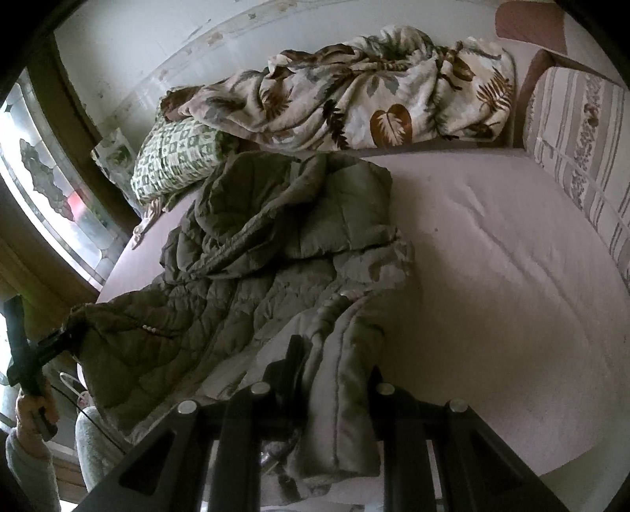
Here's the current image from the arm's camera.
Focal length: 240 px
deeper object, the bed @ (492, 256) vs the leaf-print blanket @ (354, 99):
leaf-print blanket
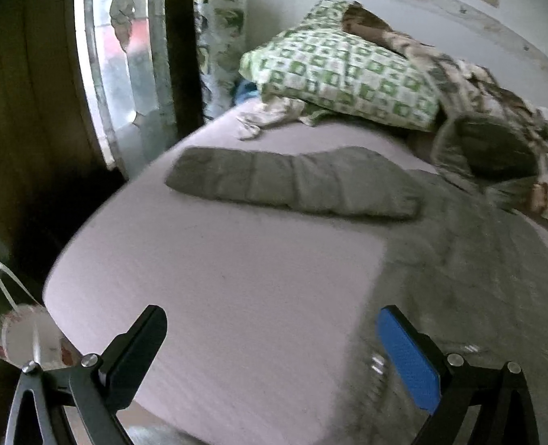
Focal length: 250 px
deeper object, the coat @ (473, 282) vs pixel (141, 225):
pixel (141, 225)
